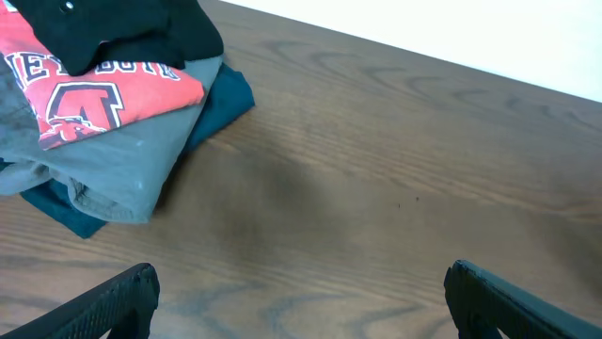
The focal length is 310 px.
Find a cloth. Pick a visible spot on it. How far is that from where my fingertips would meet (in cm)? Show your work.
Where the fingertips would meet: pixel (299, 278), depth: about 9.5 cm
Cloth: pixel (92, 32), depth: about 29.3 cm
Ahead = object depth - fingertip depth = 29.3 - 9.5 = 19.8 cm
Right of the fingertips: about -20.3 cm
Down from the fingertips: about -16.7 cm
Straight-line distance = sqrt(ahead^2 + right^2 + down^2) = sqrt(19.8^2 + (-20.3)^2 + (-16.7)^2) = 32.9 cm
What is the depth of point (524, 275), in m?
0.472
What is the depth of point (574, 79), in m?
0.688
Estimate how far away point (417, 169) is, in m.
0.523
